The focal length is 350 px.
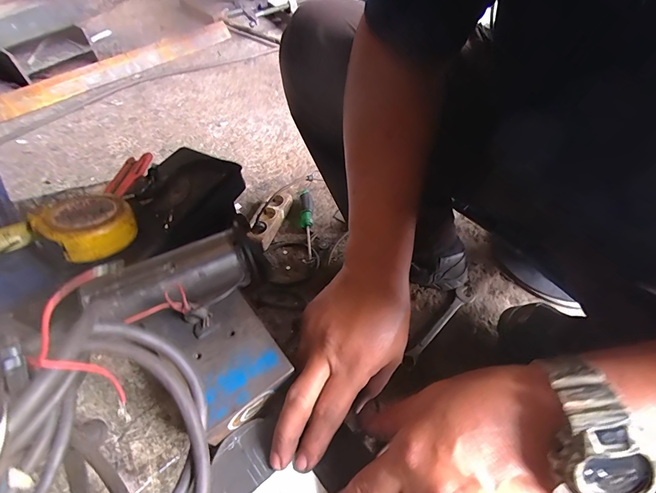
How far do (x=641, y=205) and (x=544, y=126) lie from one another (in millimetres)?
176

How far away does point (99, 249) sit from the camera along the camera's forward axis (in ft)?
1.037

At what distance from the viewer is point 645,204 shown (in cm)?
45.1

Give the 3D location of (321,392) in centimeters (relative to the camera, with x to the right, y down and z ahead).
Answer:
(-0.5, 11.3, 26.6)

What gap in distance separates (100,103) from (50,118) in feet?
0.470

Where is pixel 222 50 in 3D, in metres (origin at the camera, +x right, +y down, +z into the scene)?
(-0.402, -0.745, 1.317)

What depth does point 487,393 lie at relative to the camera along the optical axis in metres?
0.212

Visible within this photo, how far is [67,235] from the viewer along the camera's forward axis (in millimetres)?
296

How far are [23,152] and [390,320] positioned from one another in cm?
112.7

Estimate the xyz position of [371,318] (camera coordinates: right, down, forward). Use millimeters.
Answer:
(35, 57, 277)

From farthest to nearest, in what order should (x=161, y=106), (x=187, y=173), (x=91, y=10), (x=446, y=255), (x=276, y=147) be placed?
(x=91, y=10) > (x=161, y=106) > (x=276, y=147) > (x=446, y=255) > (x=187, y=173)

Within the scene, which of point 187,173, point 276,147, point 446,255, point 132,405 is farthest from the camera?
point 276,147

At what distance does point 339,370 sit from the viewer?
10.40 inches

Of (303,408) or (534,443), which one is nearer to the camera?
(534,443)

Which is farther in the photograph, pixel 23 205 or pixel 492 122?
pixel 492 122

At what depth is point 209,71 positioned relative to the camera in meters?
1.214

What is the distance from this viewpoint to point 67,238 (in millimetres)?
297

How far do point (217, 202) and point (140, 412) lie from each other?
0.226 meters

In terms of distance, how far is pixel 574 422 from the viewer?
18.1 centimetres

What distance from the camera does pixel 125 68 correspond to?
1170 mm

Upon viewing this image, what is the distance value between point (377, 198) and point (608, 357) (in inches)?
7.96

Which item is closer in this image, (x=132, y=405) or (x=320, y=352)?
(x=320, y=352)

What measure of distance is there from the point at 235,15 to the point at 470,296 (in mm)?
1491
